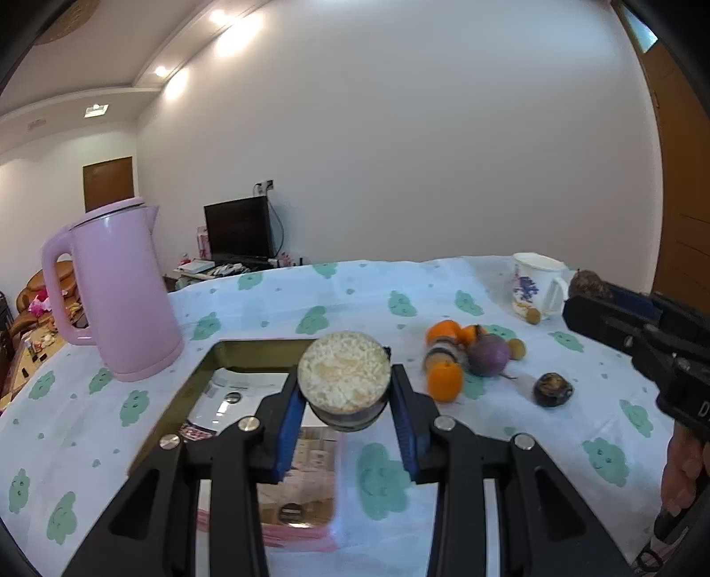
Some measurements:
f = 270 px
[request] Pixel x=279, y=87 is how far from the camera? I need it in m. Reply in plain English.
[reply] In camera coordinates, pixel x=279, y=87 has a depth of 1.410 m.
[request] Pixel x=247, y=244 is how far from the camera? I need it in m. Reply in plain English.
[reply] In camera coordinates, pixel x=247, y=244 has a depth of 1.869 m.
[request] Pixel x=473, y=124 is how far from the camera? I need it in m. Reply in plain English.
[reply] In camera coordinates, pixel x=473, y=124 has a depth of 1.024 m.
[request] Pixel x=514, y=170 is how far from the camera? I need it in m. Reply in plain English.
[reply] In camera coordinates, pixel x=514, y=170 has a depth of 1.016 m.
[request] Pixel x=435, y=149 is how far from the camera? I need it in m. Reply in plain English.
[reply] In camera coordinates, pixel x=435, y=149 has a depth of 1.172 m.
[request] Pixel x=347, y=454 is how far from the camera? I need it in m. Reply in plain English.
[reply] In camera coordinates, pixel x=347, y=454 has a depth of 0.196 m.
